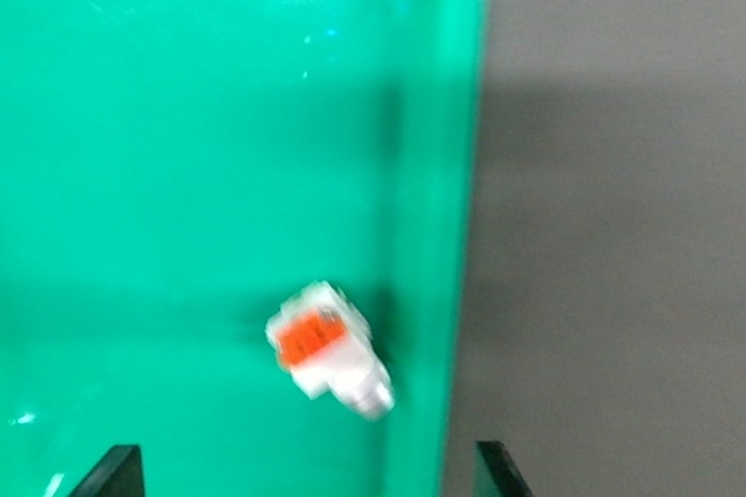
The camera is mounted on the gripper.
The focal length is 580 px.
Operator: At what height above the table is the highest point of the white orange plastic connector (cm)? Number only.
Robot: 3.1
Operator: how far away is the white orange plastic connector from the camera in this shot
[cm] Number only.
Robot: 26.1
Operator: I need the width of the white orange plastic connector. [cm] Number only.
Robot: 4.3
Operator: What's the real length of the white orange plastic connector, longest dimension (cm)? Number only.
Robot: 7.3
